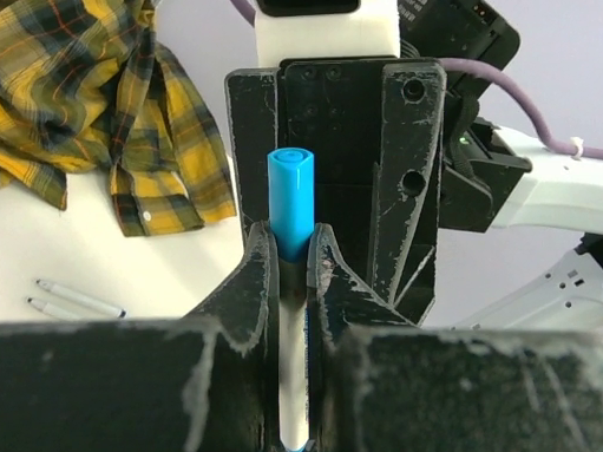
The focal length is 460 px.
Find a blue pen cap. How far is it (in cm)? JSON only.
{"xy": [289, 163], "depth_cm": 12.2}
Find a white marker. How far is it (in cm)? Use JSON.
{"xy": [61, 292], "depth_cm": 41.2}
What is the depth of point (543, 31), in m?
0.68
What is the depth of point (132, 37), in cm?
56.2
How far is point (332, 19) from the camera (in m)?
0.18
